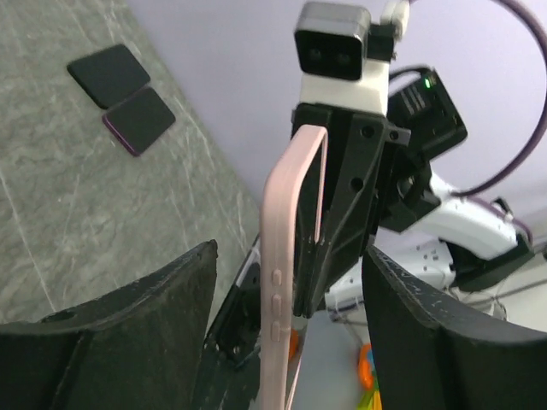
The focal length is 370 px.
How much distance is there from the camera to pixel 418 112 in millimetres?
281

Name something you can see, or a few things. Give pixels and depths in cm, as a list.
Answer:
- phone case (276, 256): 12.9 cm

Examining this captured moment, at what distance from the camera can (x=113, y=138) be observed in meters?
0.52

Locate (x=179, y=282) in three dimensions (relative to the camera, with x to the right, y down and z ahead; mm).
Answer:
(-25, 21, 102)

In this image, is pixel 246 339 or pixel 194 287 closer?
pixel 194 287

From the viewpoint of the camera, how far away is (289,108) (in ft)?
2.44

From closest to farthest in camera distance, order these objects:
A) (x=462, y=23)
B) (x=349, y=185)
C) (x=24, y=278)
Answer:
(x=349, y=185) → (x=24, y=278) → (x=462, y=23)

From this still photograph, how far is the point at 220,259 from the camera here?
2.041 feet

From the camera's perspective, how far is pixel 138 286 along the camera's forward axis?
10.0 cm

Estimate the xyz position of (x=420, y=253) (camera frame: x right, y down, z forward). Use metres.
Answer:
(0.218, 0.071, 0.527)

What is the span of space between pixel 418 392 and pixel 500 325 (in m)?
0.02

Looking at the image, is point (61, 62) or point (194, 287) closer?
point (194, 287)

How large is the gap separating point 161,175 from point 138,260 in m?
0.16

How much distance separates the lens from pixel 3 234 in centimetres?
35.6

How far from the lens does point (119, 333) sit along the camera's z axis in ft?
0.23

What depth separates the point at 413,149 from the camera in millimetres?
299

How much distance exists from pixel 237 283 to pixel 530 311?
906 millimetres

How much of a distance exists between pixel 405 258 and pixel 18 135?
19.76 inches
